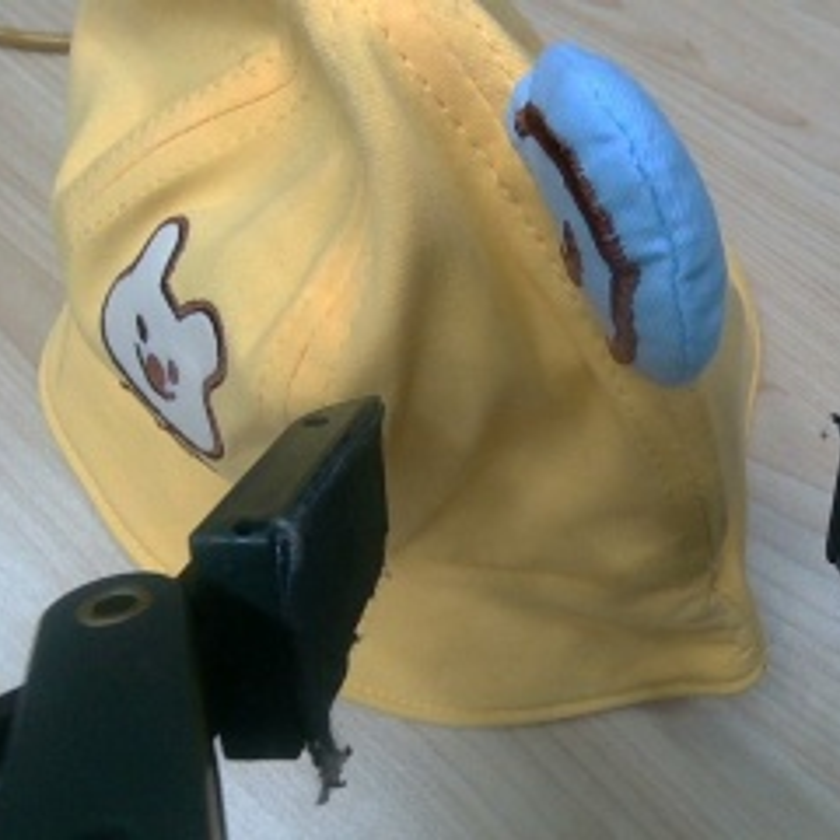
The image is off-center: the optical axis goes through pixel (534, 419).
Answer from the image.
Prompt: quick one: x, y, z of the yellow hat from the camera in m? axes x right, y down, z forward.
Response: (-0.022, -0.030, 0.110)

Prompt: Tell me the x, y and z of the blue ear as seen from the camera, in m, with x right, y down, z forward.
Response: (0.006, -0.030, 0.081)

